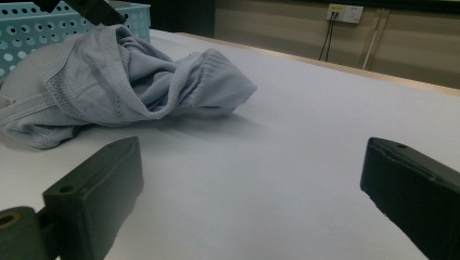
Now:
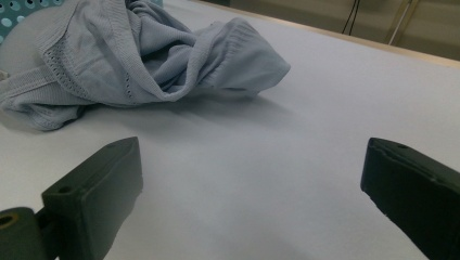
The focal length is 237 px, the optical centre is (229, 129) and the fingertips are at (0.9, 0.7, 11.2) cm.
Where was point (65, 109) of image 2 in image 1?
[62, 129]
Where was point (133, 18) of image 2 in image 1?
[123, 51]
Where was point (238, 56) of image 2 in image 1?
[211, 80]
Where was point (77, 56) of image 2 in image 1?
[75, 83]
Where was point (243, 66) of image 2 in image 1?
[216, 88]
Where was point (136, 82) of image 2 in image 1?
[126, 103]
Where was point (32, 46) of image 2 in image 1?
[36, 76]
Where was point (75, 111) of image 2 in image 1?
[71, 130]
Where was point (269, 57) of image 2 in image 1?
[238, 80]
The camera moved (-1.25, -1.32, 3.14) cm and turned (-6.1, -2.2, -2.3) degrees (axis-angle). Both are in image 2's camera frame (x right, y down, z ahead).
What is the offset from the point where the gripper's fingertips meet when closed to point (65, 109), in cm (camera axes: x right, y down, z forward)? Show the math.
Same point in image 1: (62, 129)
Lens distortion: small
Without the rotation = (62, 129) rotated by (6.1, 2.2, 2.3) degrees = (75, 98)
Shift in y = 98 − 109 = -11 px
Pixels from centre = 98 − 129 = -31 px
Depth = (focal length × move down − pixels from centre × move ahead) ÷ shift = (237 × (-1.32) − (-31) × 3.14) ÷ (-11) = (-312.84 − (-97.34)) ÷ (-11) = -215.5 ÷ (-11) = 19.6 cm
Right of the camera = (x − centre x) × depth ÷ focal length = (65 − 229) × 19.6 ÷ 237 = -13.6 cm
Down from the camera = (y − centre y) × depth ÷ focal length = (109 − 129) × 19.6 ÷ 237 = -1.7 cm
Offset = (right, down, depth) − fingertips = (-13.6, -1.7, 19.6) − (0.9, 0.7, 11.2) = (-14.5, -2.4, 8.4) cm
Between the fingers? no
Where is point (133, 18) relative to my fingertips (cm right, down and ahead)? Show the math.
Same point in image 1: (123, 51)
Lens distortion: small
Without the rotation = (123, 51) rotated by (6.1, 2.2, 2.3) degrees = (133, 19)
Shift in y = 19 − 18 = 1 px, too small to triangulate
Depth by eye ≈ 18.5 cm
Right of the camera = (x − centre x) × depth ÷ focal length = (133 − 229) × 18.5 ÷ 237 = -7.5 cm
Down from the camera = (y − centre y) × depth ÷ focal length = (18 − 129) × 18.5 ÷ 237 = -8.7 cm
Offset = (right, down, depth) − fingertips = (-7.5, -8.7, 18.5) − (0.9, 0.7, 11.2) = (-8.4, -9.4, 7.3) cm
Between the fingers? no
